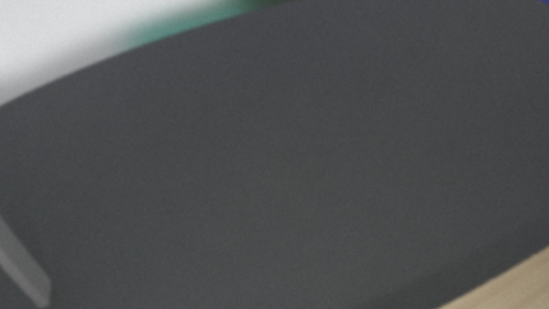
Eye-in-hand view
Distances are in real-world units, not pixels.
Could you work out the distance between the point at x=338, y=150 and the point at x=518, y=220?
1.03 meters
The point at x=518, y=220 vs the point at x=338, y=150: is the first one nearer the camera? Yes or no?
Yes
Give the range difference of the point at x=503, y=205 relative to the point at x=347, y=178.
-0.30 meters
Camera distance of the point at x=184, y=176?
2.32 meters
